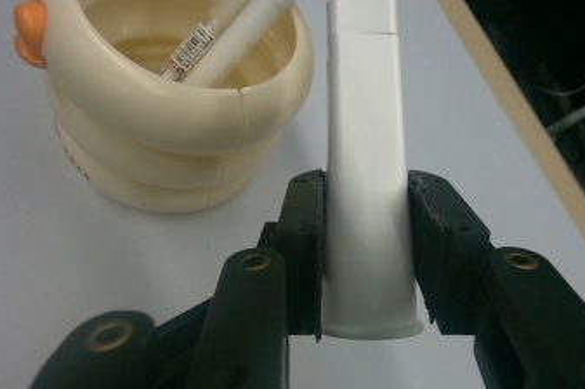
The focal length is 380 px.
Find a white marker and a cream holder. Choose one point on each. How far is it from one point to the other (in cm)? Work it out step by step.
White marker: at (273, 0), depth: about 15.0 cm
Cream holder: at (169, 141), depth: about 12.6 cm
Offset across the image: about 6.6 cm
Depth offset = 15.0 - 12.6 = 2.4 cm
Distance = sqrt(offset across the image^2 + depth offset^2) = sqrt(6.6^2 + 2.4^2) = 7.0 cm
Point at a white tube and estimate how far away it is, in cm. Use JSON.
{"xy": [370, 309], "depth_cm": 8.6}
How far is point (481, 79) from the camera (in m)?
0.40
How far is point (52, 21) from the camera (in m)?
0.11
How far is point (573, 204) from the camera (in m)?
0.41
